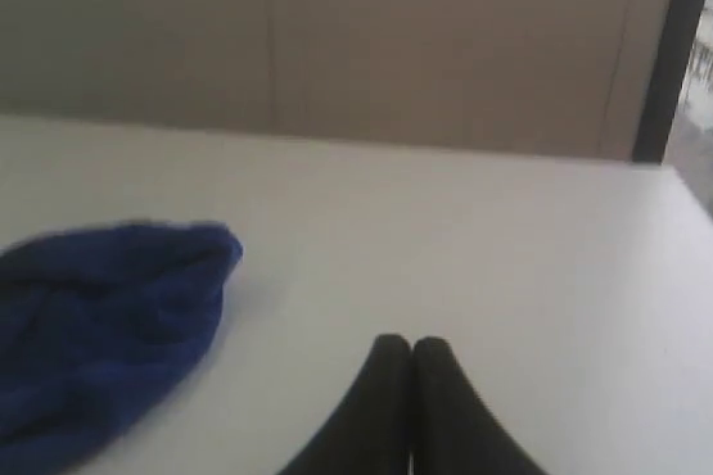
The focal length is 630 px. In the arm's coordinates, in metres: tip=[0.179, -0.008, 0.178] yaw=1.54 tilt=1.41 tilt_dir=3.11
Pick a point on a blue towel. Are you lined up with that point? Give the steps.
Blue towel: pixel (103, 320)
Going straight down, the gripper lands: below the picture
Error right in the picture ~ -0.181 m
Error up in the picture ~ 0.224 m
Picture right, in the arm's axes = (cos(yaw), sin(yaw)) = (cos(1.54), sin(1.54)) = (0.031, 1.000)
Picture up, in the arm's axes = (-sin(yaw), cos(yaw)) = (-1.000, 0.031)
Move = error right * picture right + error up * picture up = -0.181 * (0.031, 1.000) + 0.224 * (-1.000, 0.031) = (-0.230, -0.174) m
Goal = tip + move = (0.179, -0.008) + (-0.230, -0.174) = (-0.051, -0.182) m
Length of the move = sqrt((-0.230)**2 + (-0.174)**2) = 0.288 m
Lined up (within 0.02 m)? 0.288 >= 0.02, so no
